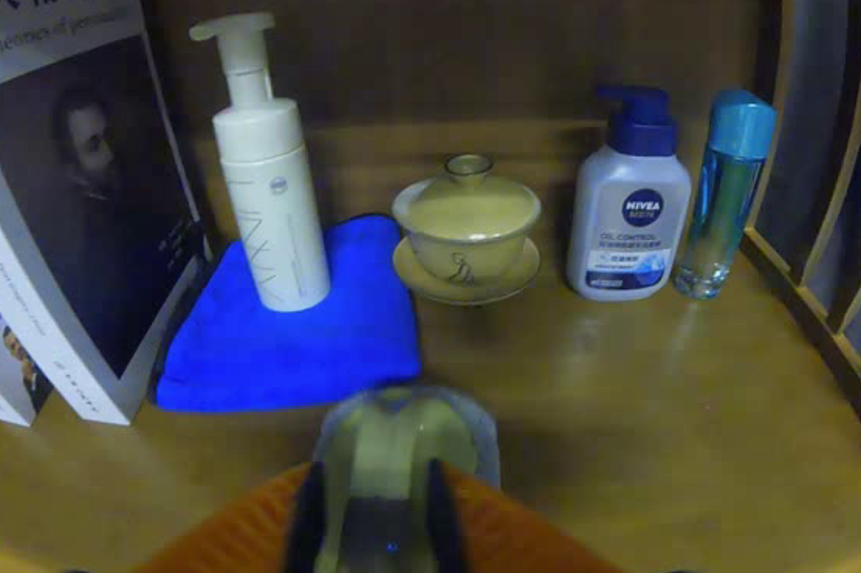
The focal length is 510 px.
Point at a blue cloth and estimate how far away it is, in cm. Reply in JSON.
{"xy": [254, 356], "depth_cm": 23.5}
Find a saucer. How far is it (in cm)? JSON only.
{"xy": [460, 295], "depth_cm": 27.6}
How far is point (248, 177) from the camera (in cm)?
22.8
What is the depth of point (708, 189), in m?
0.233
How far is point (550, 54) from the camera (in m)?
0.271
